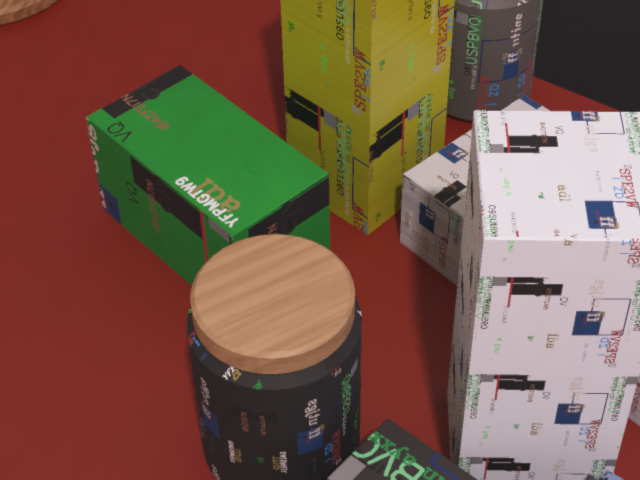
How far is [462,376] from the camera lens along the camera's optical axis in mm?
594

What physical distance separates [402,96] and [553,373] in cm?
22.0

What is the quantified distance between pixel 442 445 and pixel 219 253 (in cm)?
16.2

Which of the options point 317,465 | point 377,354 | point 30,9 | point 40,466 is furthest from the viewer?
point 30,9

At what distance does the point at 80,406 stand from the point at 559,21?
75.6cm

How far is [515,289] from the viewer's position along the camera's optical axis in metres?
0.52

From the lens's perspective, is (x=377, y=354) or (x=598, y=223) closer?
(x=598, y=223)

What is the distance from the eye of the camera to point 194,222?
2.297ft

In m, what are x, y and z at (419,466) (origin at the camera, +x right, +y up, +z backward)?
(0.045, -0.102, -0.589)

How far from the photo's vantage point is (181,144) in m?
0.72

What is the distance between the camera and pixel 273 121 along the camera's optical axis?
846mm

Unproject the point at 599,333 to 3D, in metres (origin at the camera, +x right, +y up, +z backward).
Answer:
(0.115, -0.038, -0.538)

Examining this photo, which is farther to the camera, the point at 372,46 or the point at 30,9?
the point at 30,9

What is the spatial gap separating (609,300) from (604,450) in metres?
0.10

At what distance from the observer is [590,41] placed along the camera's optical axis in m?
1.28

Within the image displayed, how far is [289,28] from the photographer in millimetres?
715

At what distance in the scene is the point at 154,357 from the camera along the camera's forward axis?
71.4 centimetres

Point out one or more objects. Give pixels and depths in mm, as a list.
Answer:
- box [201,173]: 705 mm
